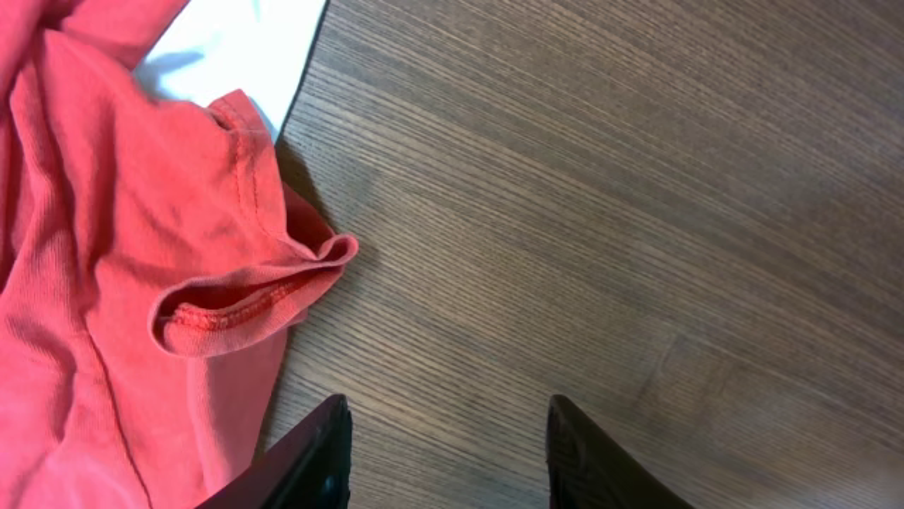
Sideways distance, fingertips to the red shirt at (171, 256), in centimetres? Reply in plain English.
Measured left/right from the fingertips, the red shirt at (171, 256) sits 11.0 cm to the left.
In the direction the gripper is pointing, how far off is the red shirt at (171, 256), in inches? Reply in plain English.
Moving straight along its axis, the tool tip reaches the level of the red shirt at (171, 256) after 3.5 in.
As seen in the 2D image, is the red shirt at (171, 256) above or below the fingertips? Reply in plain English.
In the 2D image, the red shirt at (171, 256) is above the fingertips.
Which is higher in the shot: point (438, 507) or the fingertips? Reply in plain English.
In the shot, the fingertips appear higher than point (438, 507).
